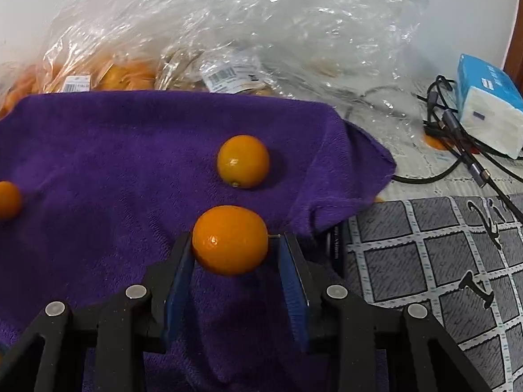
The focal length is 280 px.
> Give me the width of the small orange fruit at (229, 237), please. Measure in centimeters.
3.1
> Kindly provide the distance between the purple terry towel at (113, 173) and the small orange fruit at (229, 237). Measure in centimeters.
13.0
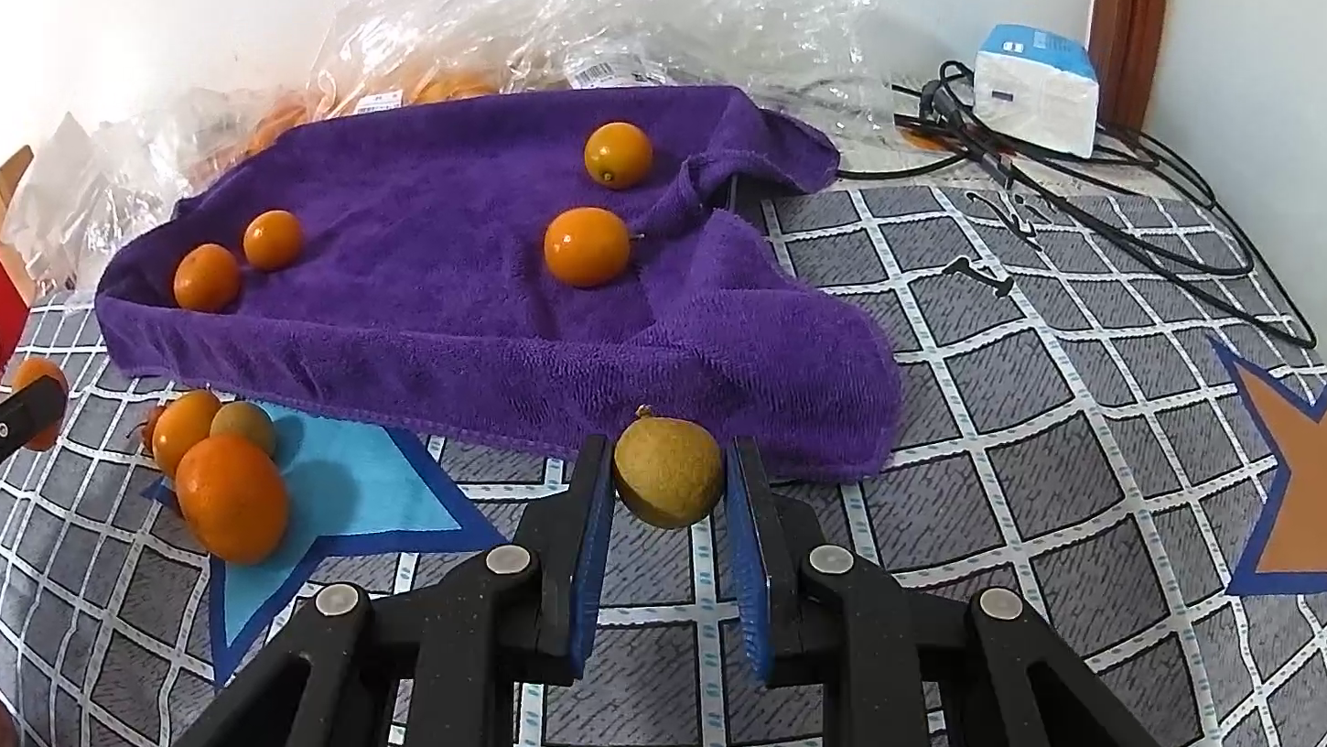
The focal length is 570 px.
> Give me the width of the small brownish-green fruit at (665, 460), please. Measure in centimeters.
2.3
> Kindly provide the distance between the purple towel at (421, 311) and the small brownish-green fruit at (665, 460). Measure in centimeters.
15.0
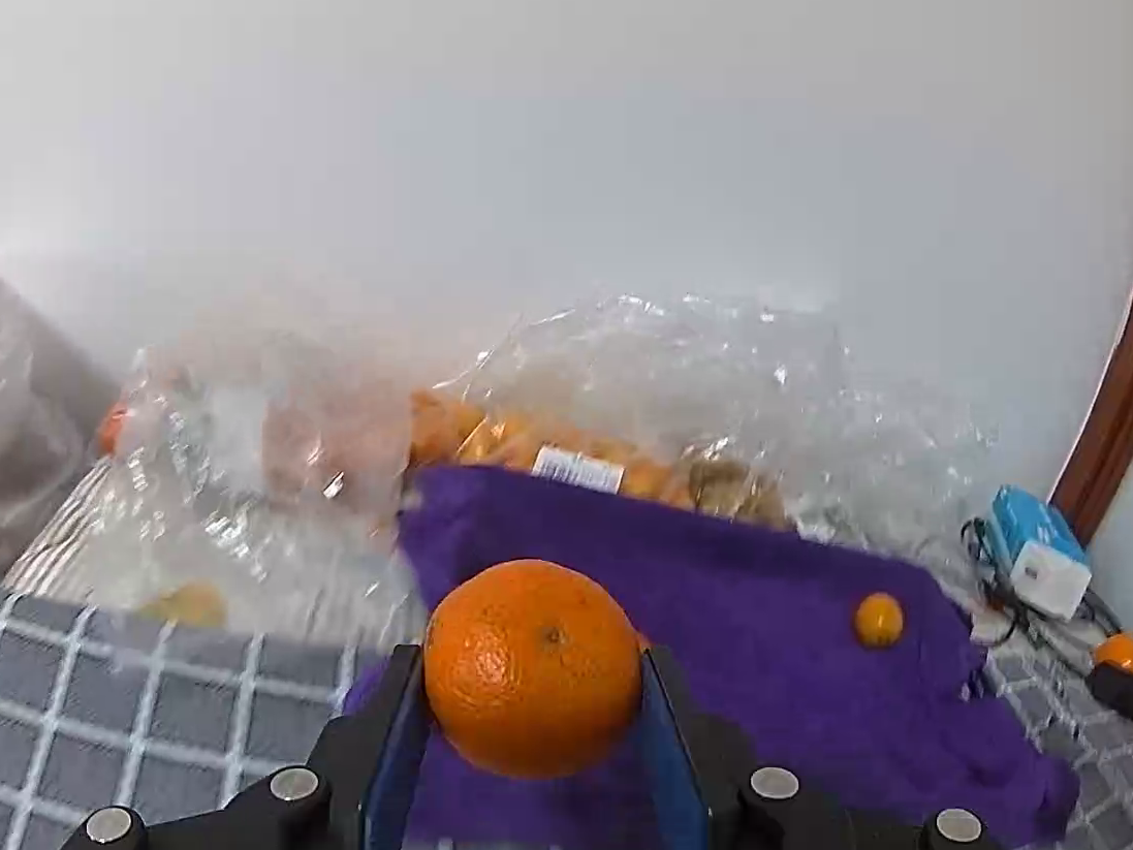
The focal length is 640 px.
> Give me the width of the orange at (528, 653), please. Measure in centimeters.
3.7
> Kindly provide the distance between the orange at (528, 653) and the purple towel at (751, 606). Measure in centimeters.
30.1
